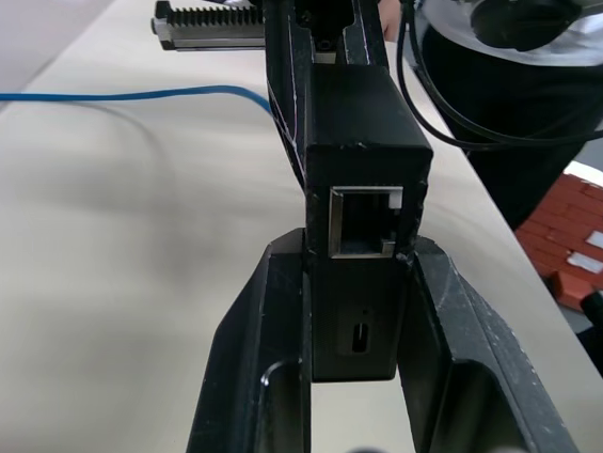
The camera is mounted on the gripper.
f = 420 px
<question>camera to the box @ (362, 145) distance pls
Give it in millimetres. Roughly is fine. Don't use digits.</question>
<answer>Sixty-eight millimetres</answer>
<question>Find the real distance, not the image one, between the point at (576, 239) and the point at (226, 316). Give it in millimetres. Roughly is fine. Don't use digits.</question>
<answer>One thousand four hundred thirty-five millimetres</answer>
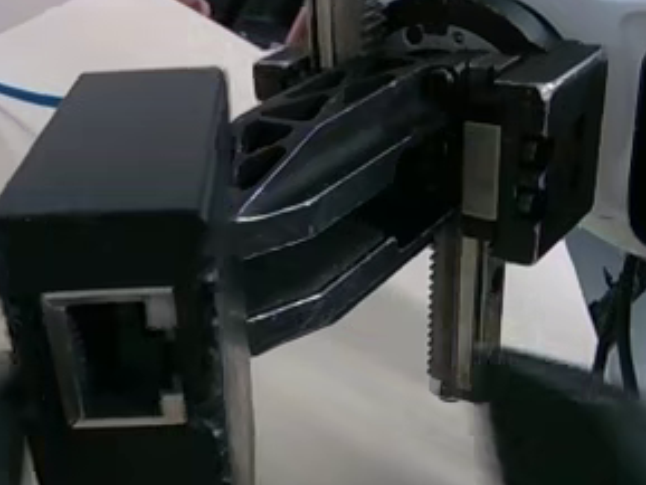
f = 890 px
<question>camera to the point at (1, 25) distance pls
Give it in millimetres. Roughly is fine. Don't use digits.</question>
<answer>Four hundred seventy-two millimetres</answer>
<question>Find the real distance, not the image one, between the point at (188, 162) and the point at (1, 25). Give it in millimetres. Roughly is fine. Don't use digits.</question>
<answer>Four hundred twenty-nine millimetres</answer>
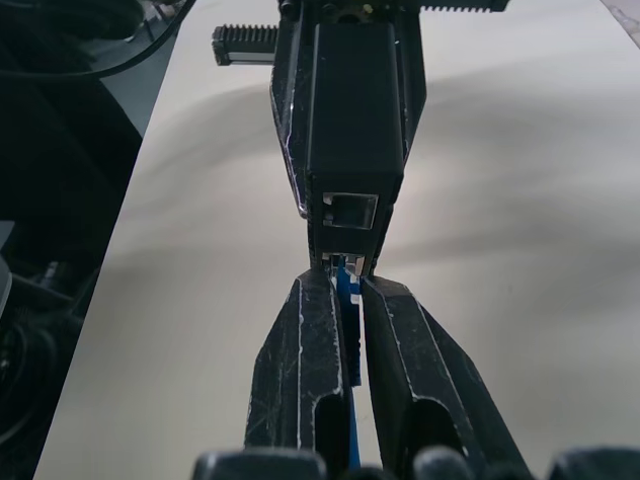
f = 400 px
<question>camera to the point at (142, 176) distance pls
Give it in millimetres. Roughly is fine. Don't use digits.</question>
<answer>Three hundred seven millimetres</answer>
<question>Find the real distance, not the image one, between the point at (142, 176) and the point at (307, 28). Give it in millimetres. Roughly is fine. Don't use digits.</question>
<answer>Two hundred thirty-eight millimetres</answer>
